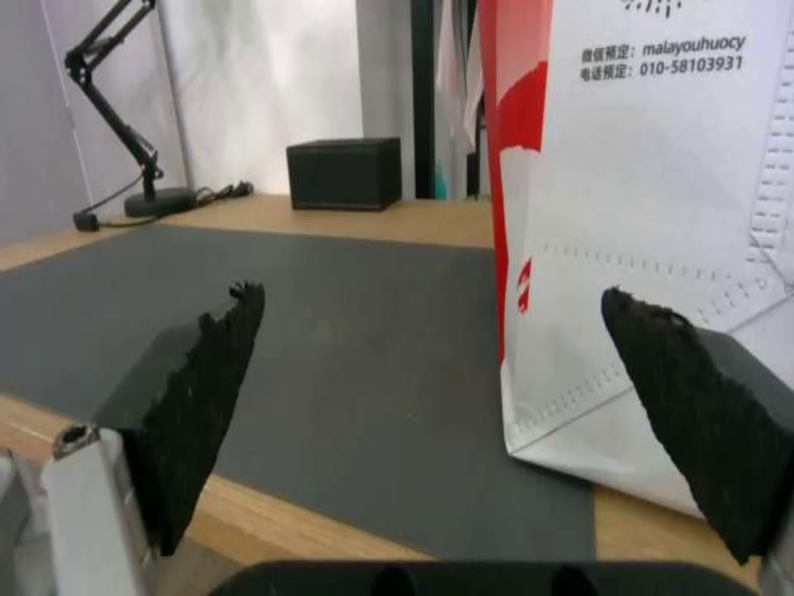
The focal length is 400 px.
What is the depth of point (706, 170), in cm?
16.7
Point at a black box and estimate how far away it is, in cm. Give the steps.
Pixel: (354, 175)
Edges: (288, 177), (400, 173)
Size in the image = √((400 - 288)² + (177 - 173)²) = 112 px
Real size ≈ 22.5 cm
Depth = focal length · real size / size in the image = 400 · 22.5 / 112 = 80.4 cm
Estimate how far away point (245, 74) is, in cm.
94.9
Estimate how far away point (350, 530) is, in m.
0.214
